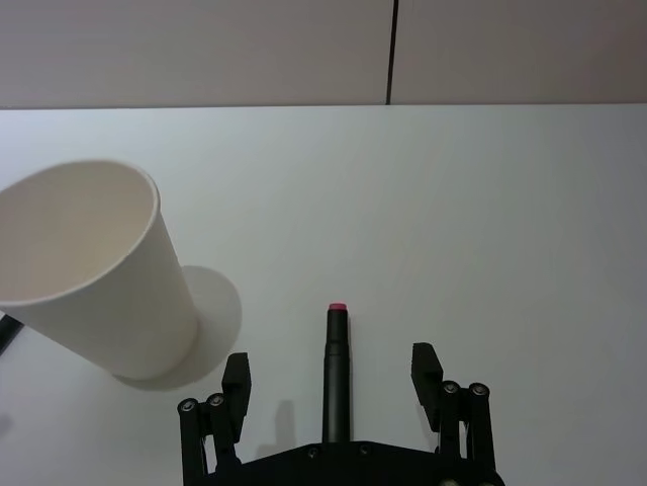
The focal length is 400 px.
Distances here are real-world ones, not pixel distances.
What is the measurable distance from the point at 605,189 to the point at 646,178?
0.138ft

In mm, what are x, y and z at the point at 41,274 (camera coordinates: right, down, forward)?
(-154, 17, 217)

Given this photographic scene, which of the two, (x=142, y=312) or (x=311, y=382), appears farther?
(x=311, y=382)

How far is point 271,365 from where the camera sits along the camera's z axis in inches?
10.74

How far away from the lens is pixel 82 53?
16.19 inches

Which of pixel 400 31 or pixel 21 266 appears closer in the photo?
pixel 21 266

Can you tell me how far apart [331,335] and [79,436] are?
0.172 m

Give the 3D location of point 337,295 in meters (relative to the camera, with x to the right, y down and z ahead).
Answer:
(0.012, 0.039, 0.302)

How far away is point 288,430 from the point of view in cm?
24.9

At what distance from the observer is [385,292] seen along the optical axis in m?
0.303

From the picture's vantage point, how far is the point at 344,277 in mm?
310

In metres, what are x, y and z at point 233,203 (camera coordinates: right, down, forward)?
(-0.080, -0.037, 0.361)

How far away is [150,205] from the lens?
8.37 inches

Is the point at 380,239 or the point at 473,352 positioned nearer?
the point at 473,352

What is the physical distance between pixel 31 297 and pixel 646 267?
0.417m

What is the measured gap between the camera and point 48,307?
0.166m

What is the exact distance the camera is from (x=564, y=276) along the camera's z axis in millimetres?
305

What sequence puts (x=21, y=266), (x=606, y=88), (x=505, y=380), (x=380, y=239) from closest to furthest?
(x=21, y=266) → (x=505, y=380) → (x=380, y=239) → (x=606, y=88)

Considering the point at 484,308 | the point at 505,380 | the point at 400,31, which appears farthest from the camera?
the point at 400,31

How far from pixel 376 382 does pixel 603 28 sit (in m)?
0.378

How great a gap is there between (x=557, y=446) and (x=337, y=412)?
14.0 cm

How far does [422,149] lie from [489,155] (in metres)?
0.065

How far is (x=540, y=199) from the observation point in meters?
0.350
